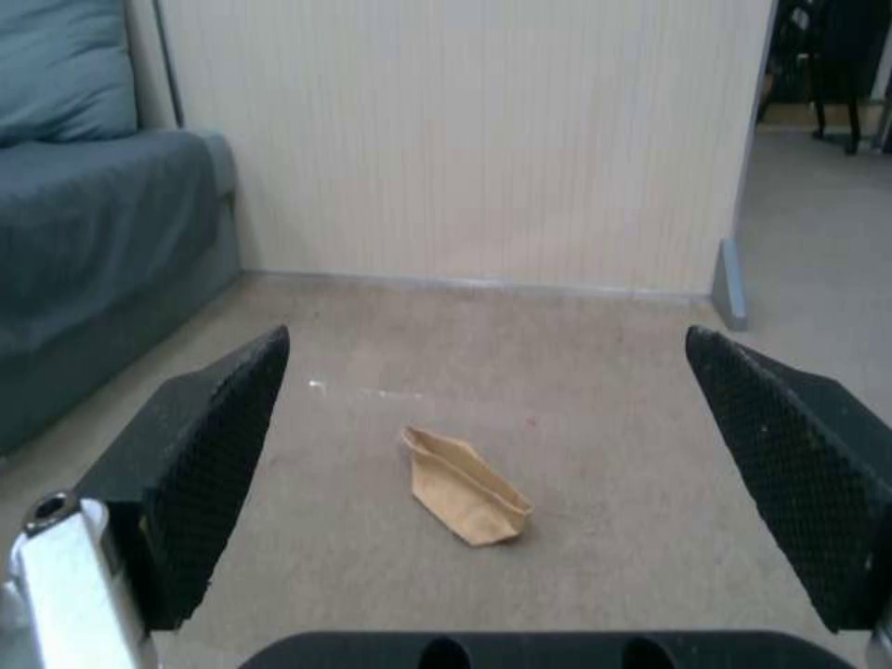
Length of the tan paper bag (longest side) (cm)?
20.7 cm, roughly.
